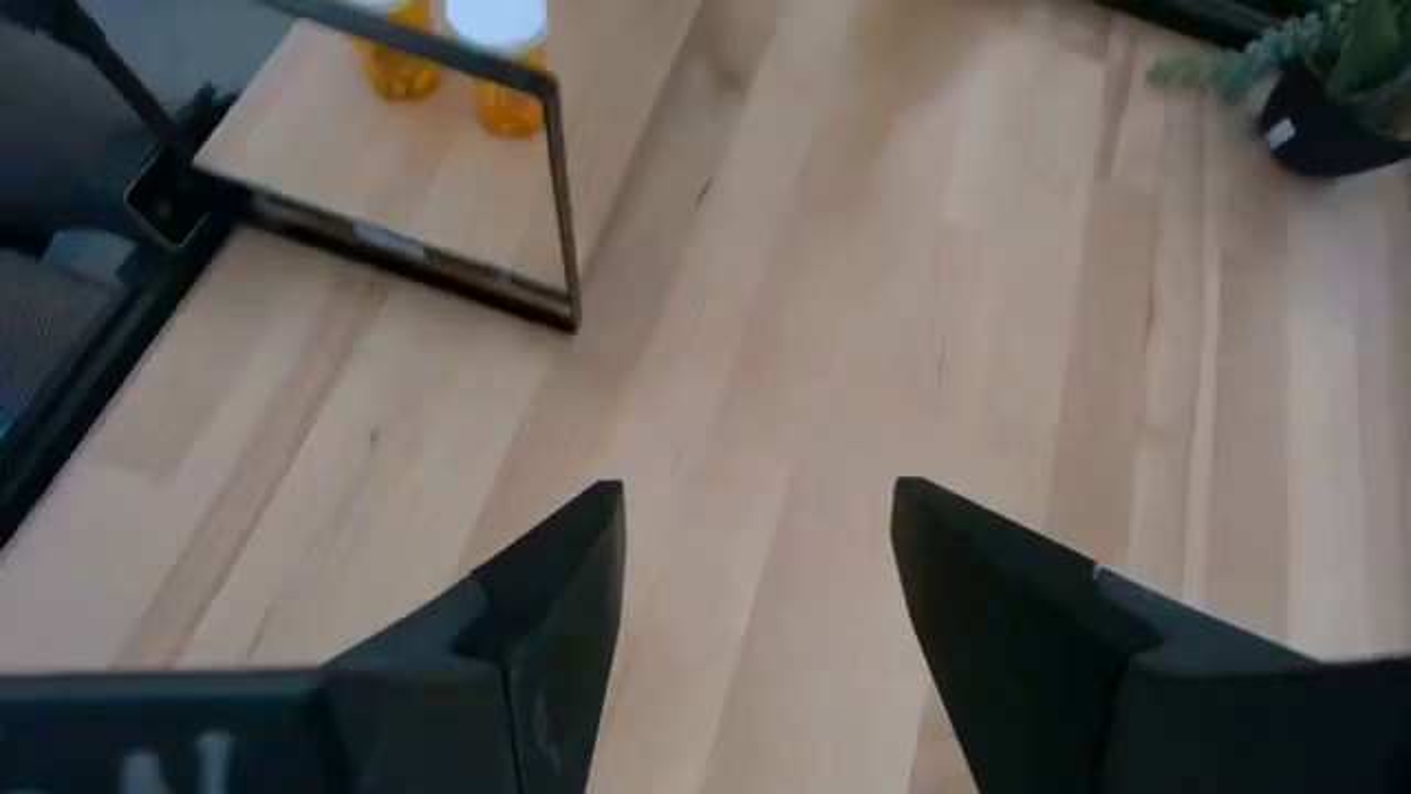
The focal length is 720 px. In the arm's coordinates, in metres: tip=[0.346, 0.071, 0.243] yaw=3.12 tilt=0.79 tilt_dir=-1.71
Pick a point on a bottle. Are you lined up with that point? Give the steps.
Bottle: pixel (516, 34)
Spot straight below the gripper: (667, 647)
Error right in the image ≈ -0.081 m
Error up in the image ≈ 0.251 m
Image right, in the arm's axes = (cos(yaw), sin(yaw)) = (cos(3.12), sin(3.12)) = (-1.000, 0.022)
Image up, in the arm's axes = (-sin(yaw), cos(yaw)) = (-0.022, -1.000)
Move = error right · image right + error up · image up = -0.081 · (-1.000, 0.022) + 0.251 · (-0.022, -1.000) = (0.075, -0.253) m
Target = tip + move = (0.346, 0.071) + (0.075, -0.253) = (0.421, -0.182) m
Distance to move = √(0.075² + (-0.253)²) = 0.264 m
Lined up (within 0.02 m)? 0.264 ≥ 0.02, so no
